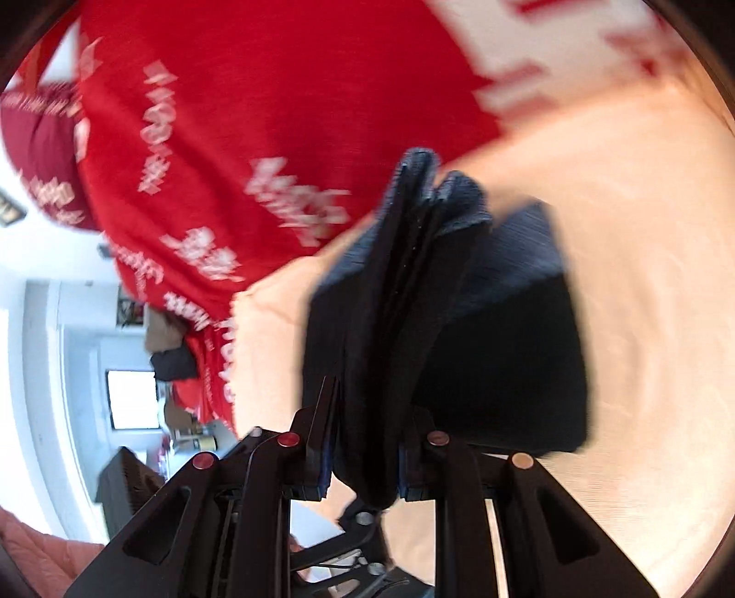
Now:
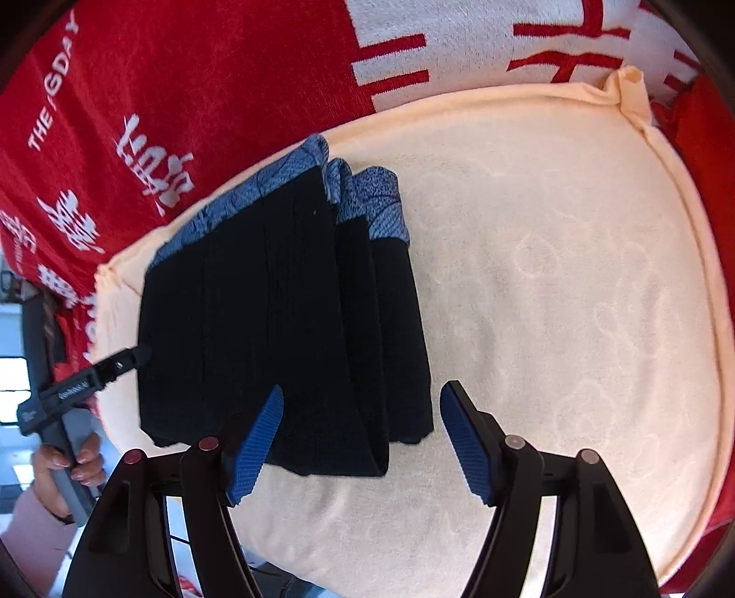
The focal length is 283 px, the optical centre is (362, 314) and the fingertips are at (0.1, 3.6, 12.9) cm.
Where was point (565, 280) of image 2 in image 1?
[692, 293]
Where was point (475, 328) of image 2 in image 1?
[623, 344]
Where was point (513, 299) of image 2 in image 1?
[653, 314]
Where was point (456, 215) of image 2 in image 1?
[600, 237]
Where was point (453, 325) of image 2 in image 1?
[606, 342]
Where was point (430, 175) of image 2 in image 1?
[572, 199]
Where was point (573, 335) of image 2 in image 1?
[701, 346]
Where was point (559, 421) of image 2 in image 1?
[688, 426]
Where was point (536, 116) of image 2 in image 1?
[646, 127]
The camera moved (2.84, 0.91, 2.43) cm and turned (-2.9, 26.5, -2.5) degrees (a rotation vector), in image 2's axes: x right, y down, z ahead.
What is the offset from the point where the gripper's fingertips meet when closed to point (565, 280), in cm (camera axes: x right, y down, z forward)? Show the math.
Same point in image 1: (692, 293)
Lens distortion: too large to triangulate
Estimated depth ≈ 14.1 cm
Right of the camera ≈ 12.6 cm
Down from the camera ≈ -2.1 cm
From the fingertips = (right, down, depth) - fingertips = (12.6, -2.1, 14.1) - (0.1, 3.6, 12.9) = (12.5, -5.7, 1.2) cm
Between the fingers? no
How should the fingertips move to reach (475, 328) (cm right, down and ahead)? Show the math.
Same point in image 1: (623, 344)
Lens distortion: too large to triangulate
Estimated depth ≈ 16.3 cm
Right of the camera ≈ 6.9 cm
Down from the camera ≈ 0.8 cm
From the fingertips = (right, down, depth) - fingertips = (6.9, 0.8, 16.3) - (0.1, 3.6, 12.9) = (6.8, -2.8, 3.4) cm
Between the fingers? no
